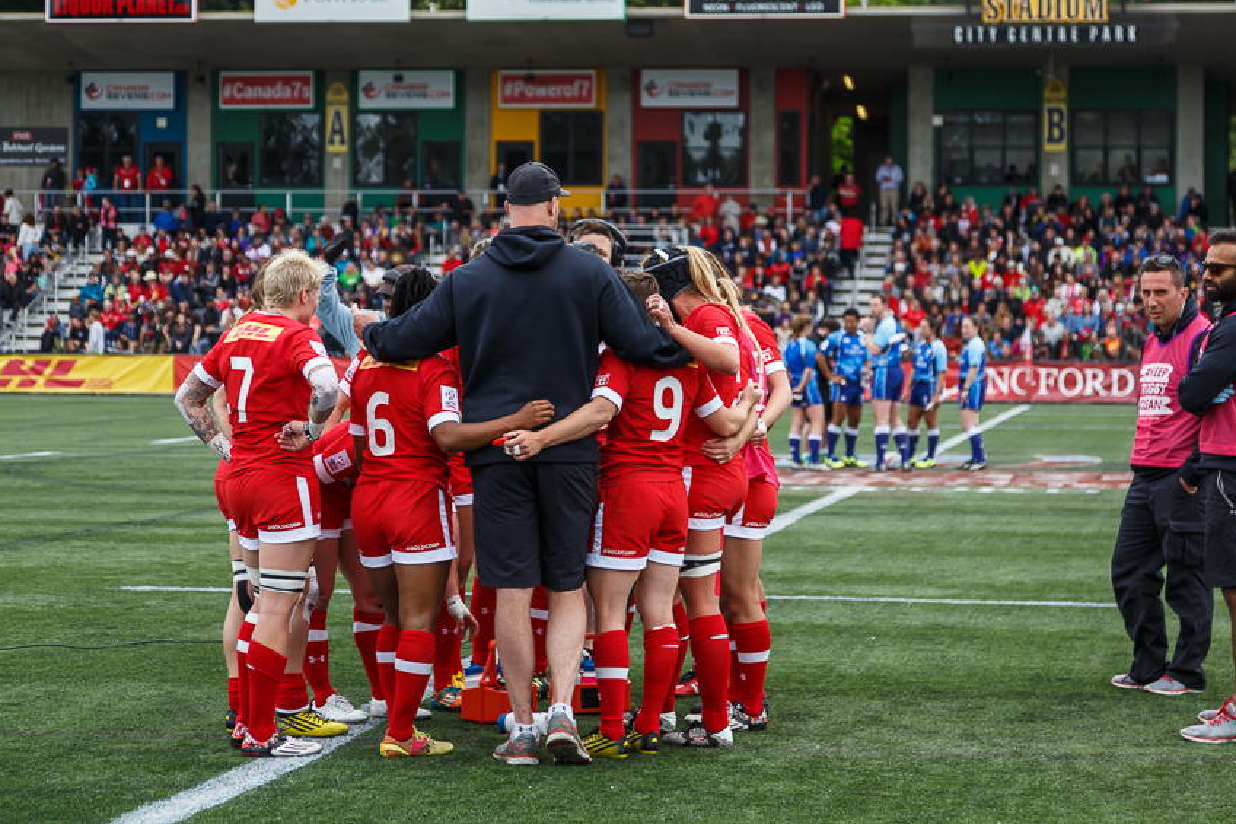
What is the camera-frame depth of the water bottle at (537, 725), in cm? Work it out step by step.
Opposite edges: (497, 723), (547, 723)
Actual span across the view ≈ 19.8 cm
Span in pixels = 547 - 497 = 50 px
Focal length ≈ 1520 px
Distance = focal length × actual span / span in pixels = 1520 × 19.8 / 50 = 601.9 cm
